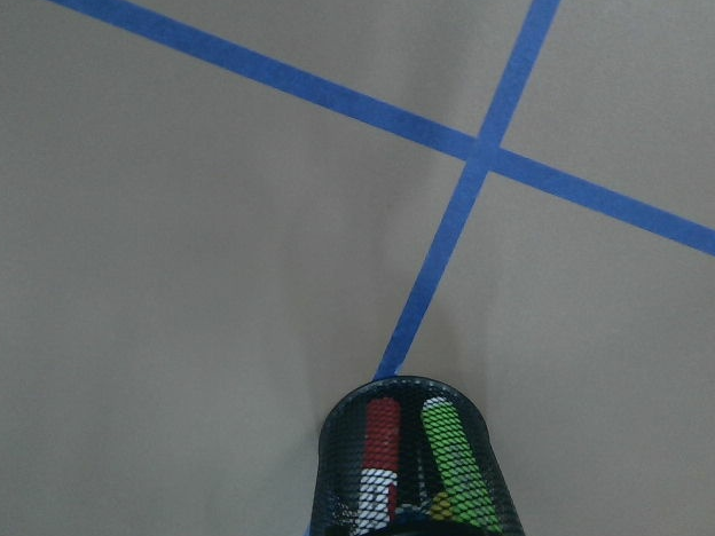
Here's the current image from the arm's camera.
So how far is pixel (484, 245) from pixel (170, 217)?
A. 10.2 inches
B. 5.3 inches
B
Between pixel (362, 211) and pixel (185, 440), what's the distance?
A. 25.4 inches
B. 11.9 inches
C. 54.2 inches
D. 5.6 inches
D
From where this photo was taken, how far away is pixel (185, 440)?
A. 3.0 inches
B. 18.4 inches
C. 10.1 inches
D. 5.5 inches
C
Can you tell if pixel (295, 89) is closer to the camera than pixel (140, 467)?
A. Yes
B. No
A
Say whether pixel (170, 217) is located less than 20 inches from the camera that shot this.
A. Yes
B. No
A
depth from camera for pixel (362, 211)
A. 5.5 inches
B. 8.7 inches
B
